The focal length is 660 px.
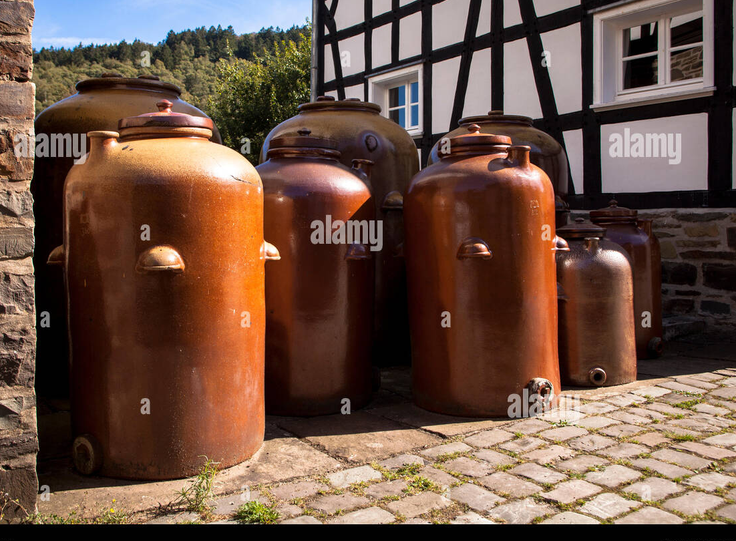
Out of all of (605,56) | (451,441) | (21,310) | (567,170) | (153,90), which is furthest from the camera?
(605,56)

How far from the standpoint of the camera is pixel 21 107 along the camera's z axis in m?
2.41

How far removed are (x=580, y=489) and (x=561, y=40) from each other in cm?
646

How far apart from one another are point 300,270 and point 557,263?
192 cm

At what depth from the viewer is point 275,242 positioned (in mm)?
3844

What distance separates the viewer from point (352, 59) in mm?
11005

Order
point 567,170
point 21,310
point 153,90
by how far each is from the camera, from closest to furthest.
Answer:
1. point 21,310
2. point 153,90
3. point 567,170

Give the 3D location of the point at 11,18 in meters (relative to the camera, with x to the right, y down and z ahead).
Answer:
(-1.32, -0.93, 2.39)

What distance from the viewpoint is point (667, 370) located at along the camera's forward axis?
5068 millimetres

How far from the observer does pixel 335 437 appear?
352 centimetres

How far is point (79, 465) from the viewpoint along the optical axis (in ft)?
9.64

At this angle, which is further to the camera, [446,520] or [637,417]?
[637,417]

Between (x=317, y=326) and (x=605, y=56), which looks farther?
(x=605, y=56)

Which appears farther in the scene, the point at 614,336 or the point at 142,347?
the point at 614,336

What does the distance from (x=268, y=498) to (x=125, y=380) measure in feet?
2.66

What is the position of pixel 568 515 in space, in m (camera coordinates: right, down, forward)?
(0.76, 0.94, 2.56)

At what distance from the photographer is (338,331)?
394 cm

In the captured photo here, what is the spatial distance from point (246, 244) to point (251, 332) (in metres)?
0.42

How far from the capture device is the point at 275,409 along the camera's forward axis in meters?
3.91

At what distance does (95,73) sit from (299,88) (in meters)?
18.8

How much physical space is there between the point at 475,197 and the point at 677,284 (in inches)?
156

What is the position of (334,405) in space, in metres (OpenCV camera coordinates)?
(-0.20, 0.81, 3.95)

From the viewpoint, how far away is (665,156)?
6.83 meters
